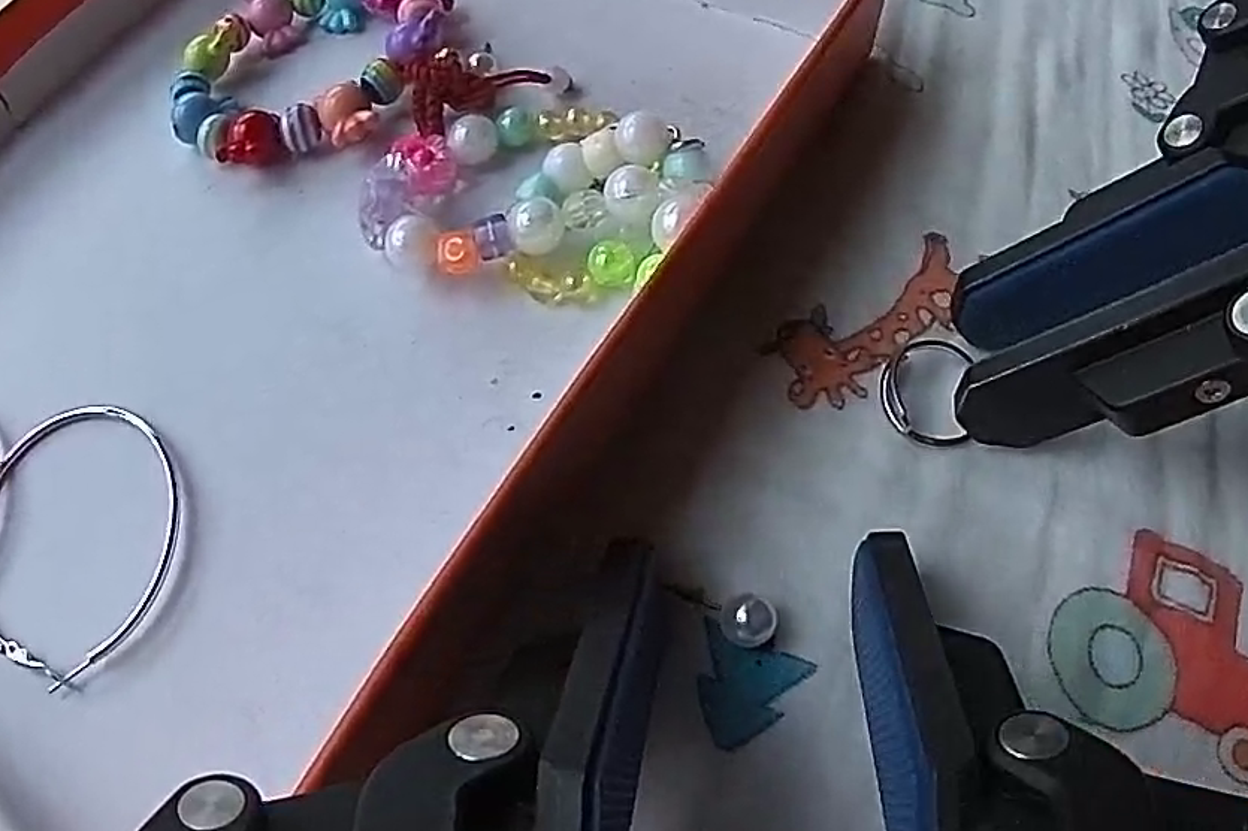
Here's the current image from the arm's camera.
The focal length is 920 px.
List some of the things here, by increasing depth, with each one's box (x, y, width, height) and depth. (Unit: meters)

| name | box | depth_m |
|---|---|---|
| colorful bead bracelet | [365, 109, 346, 193] | 0.157 |
| colorful bead bracelet | [359, 70, 255, 178] | 0.161 |
| red beaded jewelry | [407, 45, 148, 90] | 0.169 |

